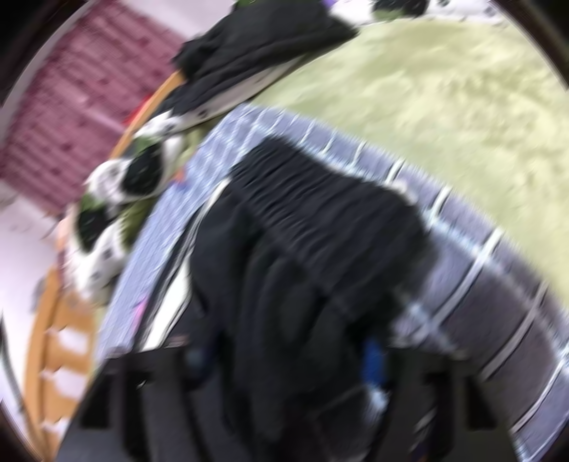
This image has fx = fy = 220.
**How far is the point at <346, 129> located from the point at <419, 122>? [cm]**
7.2

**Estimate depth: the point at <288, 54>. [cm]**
37.0

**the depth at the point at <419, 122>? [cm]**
13.5

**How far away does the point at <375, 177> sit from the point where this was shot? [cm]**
13.9

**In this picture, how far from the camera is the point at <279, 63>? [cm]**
39.5

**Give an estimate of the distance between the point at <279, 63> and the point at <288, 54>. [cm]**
3.4

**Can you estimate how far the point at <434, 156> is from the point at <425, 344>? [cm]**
11.7

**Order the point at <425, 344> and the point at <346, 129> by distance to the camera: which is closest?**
point at <425, 344>

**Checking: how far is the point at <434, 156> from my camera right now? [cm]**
11.6

